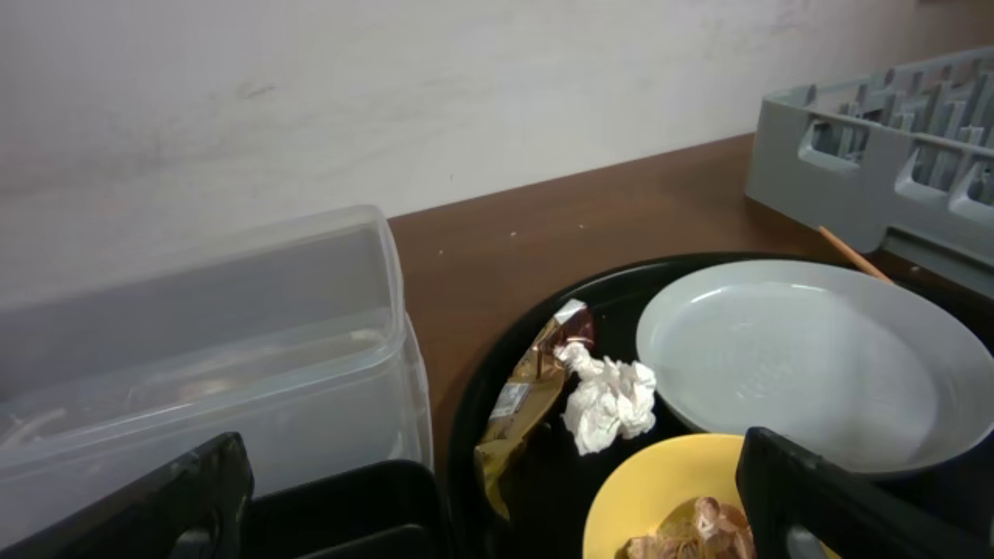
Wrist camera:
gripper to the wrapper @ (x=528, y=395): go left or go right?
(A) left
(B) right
B
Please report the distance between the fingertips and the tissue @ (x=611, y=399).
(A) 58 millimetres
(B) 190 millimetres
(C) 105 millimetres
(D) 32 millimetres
B
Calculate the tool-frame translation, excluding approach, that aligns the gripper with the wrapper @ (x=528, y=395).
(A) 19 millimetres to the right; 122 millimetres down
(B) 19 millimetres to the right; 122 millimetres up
A
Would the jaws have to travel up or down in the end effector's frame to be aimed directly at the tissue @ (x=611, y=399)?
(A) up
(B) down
B
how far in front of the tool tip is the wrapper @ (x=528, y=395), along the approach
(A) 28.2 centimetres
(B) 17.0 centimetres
B
